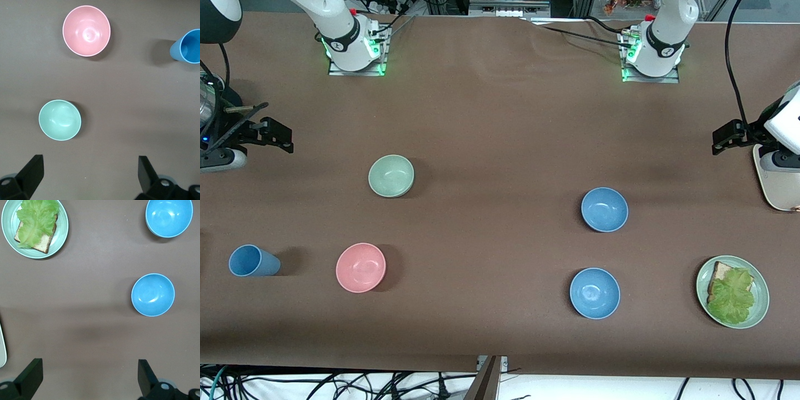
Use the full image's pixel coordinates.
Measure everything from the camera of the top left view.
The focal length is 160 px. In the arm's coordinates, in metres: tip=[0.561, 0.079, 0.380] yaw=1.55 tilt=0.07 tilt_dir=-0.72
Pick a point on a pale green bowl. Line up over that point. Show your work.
Pale green bowl: at (60, 120)
Where the gripper would land: (104, 98)
Offset right in the image ~ -0.153 m
Offset up in the image ~ -0.076 m
Image right, in the arm's axes = (cos(yaw), sin(yaw)) = (cos(1.55), sin(1.55)) = (0.021, 1.000)
Image up, in the arm's axes = (-sin(yaw), cos(yaw)) = (-1.000, 0.021)
Move = offset right * image right + offset up * image up = -0.153 * (0.021, 1.000) + (-0.076) * (-1.000, 0.021) = (0.073, -0.155) m
New position = tip + move = (0.561, 0.079) + (0.073, -0.155) = (0.634, -0.076) m
Distance to move = sqrt(0.073**2 + (-0.155)**2) = 0.171 m
Lined up to begin with (within 0.02 m)? 0.171 >= 0.02, so no
